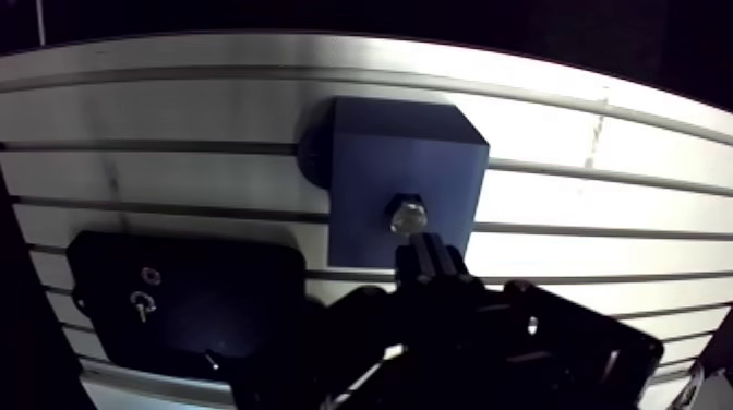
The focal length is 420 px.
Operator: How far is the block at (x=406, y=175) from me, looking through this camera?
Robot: approximately 20 cm
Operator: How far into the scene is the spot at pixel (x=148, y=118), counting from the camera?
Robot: approximately 25 cm
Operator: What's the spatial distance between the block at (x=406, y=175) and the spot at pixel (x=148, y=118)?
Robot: approximately 17 cm
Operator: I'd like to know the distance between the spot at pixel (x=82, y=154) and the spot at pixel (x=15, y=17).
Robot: approximately 12 cm
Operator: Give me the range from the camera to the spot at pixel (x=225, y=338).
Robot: approximately 34 cm
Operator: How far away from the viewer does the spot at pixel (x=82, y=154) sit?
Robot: approximately 26 cm
